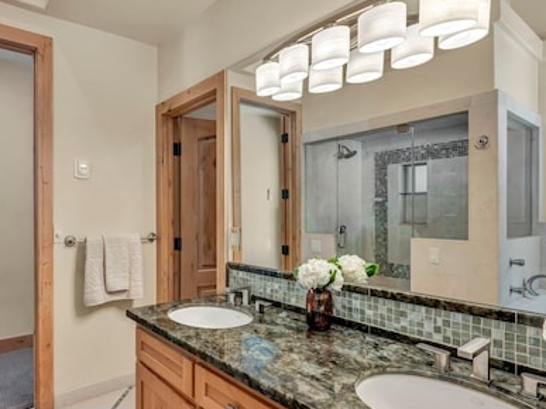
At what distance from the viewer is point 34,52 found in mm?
2230

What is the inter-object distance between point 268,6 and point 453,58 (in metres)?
0.98

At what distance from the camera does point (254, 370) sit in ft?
3.59

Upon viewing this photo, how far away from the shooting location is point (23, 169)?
3.17m

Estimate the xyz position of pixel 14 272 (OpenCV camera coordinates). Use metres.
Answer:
(-2.30, 0.61, 3.12)

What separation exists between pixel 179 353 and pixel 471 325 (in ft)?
3.16

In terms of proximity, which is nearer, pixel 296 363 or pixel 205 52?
pixel 296 363

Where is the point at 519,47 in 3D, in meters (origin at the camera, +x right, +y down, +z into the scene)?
(0.70, -0.45, 1.25)

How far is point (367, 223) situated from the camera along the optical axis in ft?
5.12

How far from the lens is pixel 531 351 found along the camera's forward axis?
3.71 feet

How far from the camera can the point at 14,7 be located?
214 cm

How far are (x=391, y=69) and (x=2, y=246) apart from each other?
3.30 m

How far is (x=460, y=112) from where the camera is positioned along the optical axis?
1.33 meters

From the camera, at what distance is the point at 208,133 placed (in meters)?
2.95

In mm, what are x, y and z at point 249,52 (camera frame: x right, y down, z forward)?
(-139, -782, 2028)

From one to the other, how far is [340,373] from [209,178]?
6.91 ft

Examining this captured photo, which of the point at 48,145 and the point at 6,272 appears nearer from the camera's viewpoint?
the point at 48,145

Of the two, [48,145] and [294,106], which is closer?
[294,106]

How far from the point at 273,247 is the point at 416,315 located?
792 millimetres

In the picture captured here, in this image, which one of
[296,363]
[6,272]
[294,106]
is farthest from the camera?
[6,272]

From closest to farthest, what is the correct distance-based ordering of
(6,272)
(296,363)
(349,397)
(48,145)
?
(349,397), (296,363), (48,145), (6,272)

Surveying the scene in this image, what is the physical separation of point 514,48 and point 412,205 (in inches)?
21.1

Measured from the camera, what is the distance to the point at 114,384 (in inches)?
100
